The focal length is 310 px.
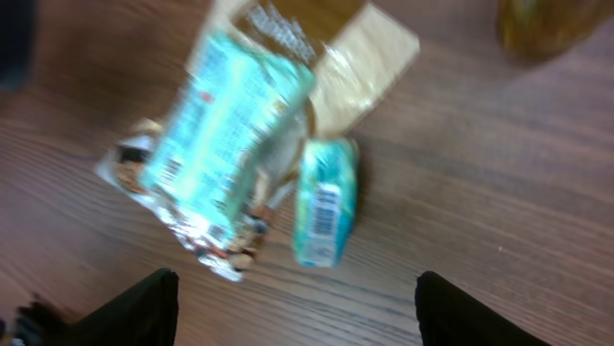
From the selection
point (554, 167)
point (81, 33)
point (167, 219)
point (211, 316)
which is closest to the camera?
point (554, 167)

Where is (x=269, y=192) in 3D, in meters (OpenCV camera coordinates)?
(-0.025, 0.015, 0.223)

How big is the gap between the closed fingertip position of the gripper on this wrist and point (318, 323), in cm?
16.3

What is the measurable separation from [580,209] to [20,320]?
54.2 cm

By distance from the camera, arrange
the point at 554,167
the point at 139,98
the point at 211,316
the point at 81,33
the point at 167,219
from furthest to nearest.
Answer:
the point at 81,33 > the point at 139,98 > the point at 211,316 > the point at 167,219 > the point at 554,167

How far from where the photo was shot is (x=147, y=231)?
0.299m

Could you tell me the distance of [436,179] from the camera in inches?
7.91

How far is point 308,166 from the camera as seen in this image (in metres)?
0.184

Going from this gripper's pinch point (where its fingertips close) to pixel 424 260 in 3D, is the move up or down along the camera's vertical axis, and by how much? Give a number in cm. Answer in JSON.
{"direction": "down", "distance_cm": 2.4}

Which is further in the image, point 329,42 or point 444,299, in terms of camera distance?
point 329,42

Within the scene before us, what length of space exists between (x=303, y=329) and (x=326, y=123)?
0.158m

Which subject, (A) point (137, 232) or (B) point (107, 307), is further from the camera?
(A) point (137, 232)

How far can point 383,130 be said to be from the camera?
8.34 inches

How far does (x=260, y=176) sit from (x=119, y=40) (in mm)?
216

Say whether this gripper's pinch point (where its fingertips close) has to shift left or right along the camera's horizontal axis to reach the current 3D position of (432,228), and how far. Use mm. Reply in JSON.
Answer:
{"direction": "right", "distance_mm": 84}

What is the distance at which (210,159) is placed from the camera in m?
0.201

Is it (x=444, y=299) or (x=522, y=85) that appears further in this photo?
(x=522, y=85)

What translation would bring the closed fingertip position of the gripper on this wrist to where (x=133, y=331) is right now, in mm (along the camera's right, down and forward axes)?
(-39, 2, -23)

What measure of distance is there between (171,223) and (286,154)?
0.379 feet

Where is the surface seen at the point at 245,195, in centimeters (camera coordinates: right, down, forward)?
(-4.1, 1.7, 21.8)

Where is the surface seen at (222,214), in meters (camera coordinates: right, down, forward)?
(-0.053, 0.028, 0.202)

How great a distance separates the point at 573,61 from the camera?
6.75 inches

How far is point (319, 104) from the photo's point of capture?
20.5 cm

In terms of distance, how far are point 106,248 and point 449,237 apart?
32.7cm

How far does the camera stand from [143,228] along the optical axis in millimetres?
301

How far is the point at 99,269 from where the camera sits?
1.078ft

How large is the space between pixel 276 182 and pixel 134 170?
118 mm
